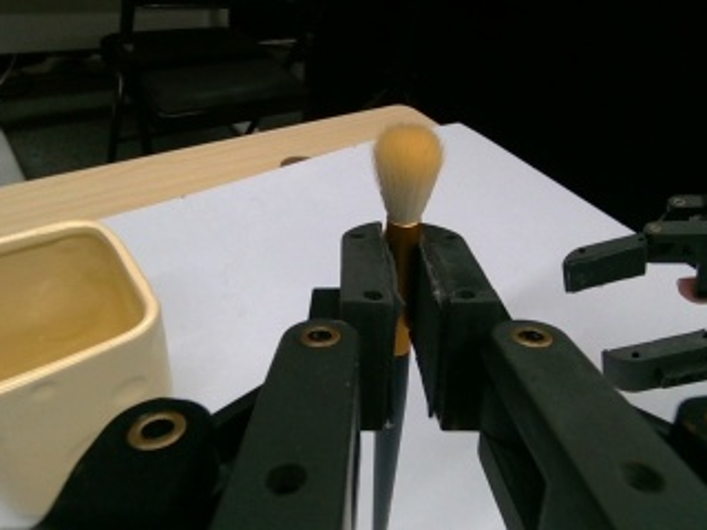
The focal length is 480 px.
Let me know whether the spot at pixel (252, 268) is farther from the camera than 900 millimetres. no
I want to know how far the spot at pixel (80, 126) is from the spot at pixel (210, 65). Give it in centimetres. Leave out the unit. 71.5
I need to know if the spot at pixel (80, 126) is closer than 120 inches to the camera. yes
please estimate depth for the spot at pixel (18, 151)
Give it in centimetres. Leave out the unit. 144.0
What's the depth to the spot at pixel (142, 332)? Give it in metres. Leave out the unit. 0.192
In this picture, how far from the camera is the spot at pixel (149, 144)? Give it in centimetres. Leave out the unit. 104.8
